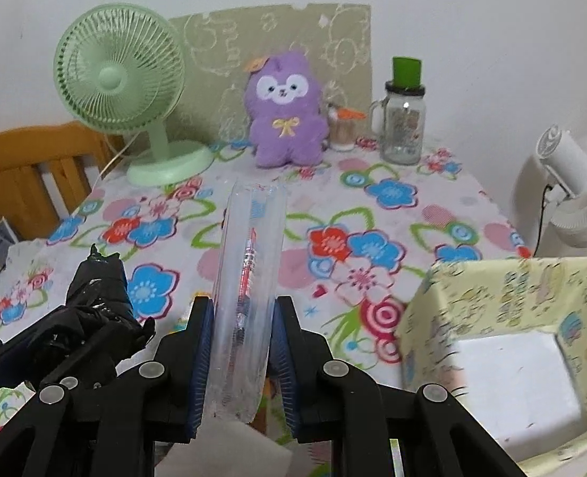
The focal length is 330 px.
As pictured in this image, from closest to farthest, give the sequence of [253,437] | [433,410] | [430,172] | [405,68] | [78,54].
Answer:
1. [433,410]
2. [253,437]
3. [78,54]
4. [405,68]
5. [430,172]

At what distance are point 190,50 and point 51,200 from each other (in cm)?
60.4

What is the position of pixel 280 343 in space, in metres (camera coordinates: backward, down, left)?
(-0.105, 0.035, 0.004)

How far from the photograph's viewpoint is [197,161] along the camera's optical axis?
0.58 meters

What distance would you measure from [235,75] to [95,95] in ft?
0.98

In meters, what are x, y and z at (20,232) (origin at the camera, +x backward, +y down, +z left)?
(-0.788, -0.010, 0.871)

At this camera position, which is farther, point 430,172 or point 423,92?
point 430,172

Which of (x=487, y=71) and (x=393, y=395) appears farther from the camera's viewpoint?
(x=487, y=71)

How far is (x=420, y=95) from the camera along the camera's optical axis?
0.49 m

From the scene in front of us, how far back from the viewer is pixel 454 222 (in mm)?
425

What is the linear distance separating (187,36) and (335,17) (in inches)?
11.73

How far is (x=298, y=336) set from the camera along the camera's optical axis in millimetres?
98

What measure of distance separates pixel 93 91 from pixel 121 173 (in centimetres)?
23.5

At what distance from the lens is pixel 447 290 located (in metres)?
0.23

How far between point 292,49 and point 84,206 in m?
0.50

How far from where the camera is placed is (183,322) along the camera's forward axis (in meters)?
0.31

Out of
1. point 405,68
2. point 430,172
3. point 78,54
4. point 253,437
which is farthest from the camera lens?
point 430,172

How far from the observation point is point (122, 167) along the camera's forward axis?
2.022ft

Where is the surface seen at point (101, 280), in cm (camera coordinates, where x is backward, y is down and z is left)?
(-15.4, 2.4, 10.3)

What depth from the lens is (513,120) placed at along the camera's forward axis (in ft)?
2.10

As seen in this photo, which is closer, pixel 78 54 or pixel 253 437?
pixel 253 437

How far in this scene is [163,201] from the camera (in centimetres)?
49.4

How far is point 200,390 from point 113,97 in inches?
18.23
